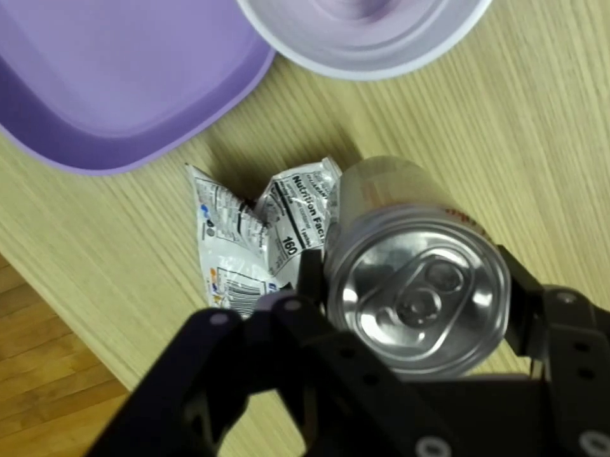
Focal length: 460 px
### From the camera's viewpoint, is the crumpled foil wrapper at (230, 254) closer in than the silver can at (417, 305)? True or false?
false

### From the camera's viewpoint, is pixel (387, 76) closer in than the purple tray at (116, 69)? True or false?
true

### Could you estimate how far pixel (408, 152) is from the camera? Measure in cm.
29 cm

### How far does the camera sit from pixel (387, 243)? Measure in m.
0.14 m

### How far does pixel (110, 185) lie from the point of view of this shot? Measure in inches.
12 in

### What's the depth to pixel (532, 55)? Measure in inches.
10 in

